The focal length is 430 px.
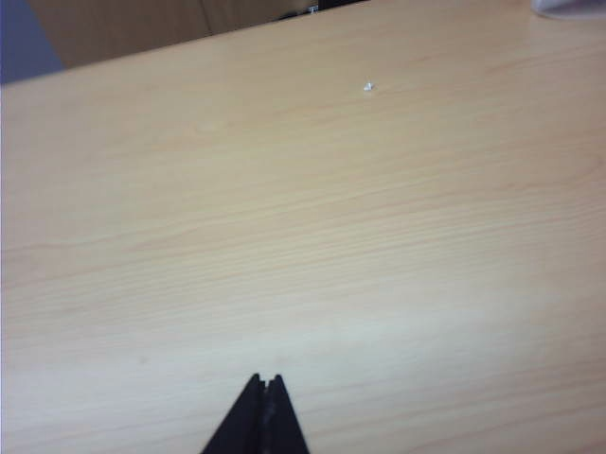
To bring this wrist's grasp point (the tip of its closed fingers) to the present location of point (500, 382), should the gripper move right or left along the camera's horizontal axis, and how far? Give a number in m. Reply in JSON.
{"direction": "right", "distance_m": 0.100}

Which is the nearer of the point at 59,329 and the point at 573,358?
the point at 573,358

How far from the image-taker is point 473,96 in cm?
42.8

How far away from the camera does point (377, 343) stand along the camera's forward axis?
0.23 m

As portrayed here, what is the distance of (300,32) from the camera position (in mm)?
719

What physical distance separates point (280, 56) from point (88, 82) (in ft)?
1.11

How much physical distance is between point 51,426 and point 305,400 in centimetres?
13.9

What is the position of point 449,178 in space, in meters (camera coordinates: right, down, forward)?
(0.109, -0.037, 0.335)

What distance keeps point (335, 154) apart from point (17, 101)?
62.4 centimetres

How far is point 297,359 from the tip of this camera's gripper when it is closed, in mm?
143

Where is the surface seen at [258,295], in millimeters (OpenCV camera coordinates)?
(-33, 45, 277)

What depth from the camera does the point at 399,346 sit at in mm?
229

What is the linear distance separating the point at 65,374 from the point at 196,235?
0.13 m

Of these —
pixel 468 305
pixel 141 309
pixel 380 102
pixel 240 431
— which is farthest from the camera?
pixel 380 102

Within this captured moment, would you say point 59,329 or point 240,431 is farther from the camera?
point 59,329

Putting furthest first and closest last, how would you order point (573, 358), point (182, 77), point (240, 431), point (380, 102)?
point (182, 77) > point (380, 102) > point (573, 358) > point (240, 431)

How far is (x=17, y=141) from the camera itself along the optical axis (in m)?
0.58

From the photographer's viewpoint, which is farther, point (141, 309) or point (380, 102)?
point (380, 102)

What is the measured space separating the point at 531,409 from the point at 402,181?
0.19m

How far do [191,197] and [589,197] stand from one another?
30.7 centimetres

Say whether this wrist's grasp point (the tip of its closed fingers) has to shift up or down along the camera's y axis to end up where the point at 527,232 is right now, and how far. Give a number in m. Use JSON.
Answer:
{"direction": "up", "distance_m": 0.033}

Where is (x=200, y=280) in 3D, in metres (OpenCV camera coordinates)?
(-0.075, 0.038, 0.299)

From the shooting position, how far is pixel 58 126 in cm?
59.2

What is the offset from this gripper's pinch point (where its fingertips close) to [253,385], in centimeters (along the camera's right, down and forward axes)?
(-0.3, -0.3, -0.4)

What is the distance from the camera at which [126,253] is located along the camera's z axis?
34.0 cm

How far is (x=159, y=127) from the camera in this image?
0.52m

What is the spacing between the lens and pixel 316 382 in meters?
0.22
